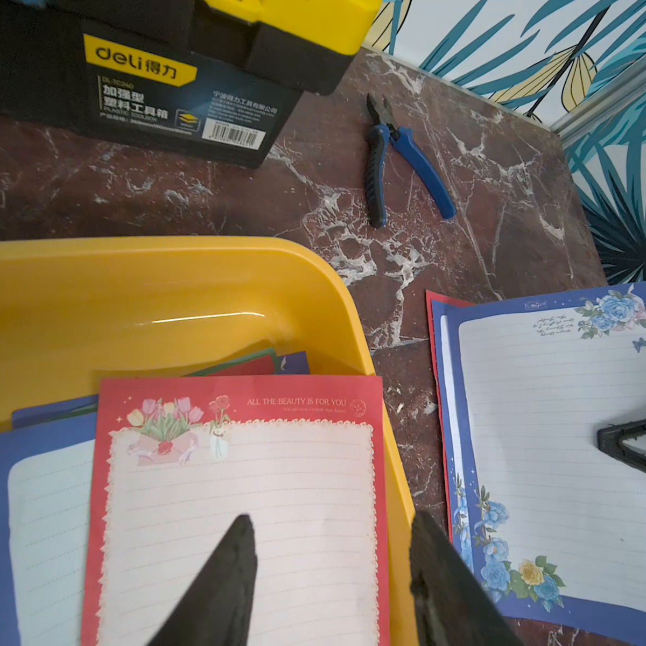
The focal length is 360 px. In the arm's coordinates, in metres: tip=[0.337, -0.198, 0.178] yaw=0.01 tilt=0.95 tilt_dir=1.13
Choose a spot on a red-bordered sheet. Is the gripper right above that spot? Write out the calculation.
Red-bordered sheet: at (292, 475)
Going straight down, the gripper lands at: (200, 492)
Error right in the picture ≈ 0.053 m
Error up in the picture ≈ 0.007 m
Picture right, in the arm's axes = (cos(yaw), sin(yaw)) = (cos(0.01), sin(0.01)) = (1.000, 0.010)
Picture up, in the arm's axes = (-sin(yaw), cos(yaw)) = (-0.010, 1.000)
Move = error right × picture right + error up × picture up = 0.053 × (1.000, 0.010) + 0.007 × (-0.010, 1.000) = (0.053, 0.008) m
New position = tip + move = (0.337, -0.198) + (0.053, 0.008) = (0.390, -0.190) m
Distance to move = √(0.053² + 0.008²) = 0.054 m
Lined up (within 0.02 m)? 0.054 ≥ 0.02, so no
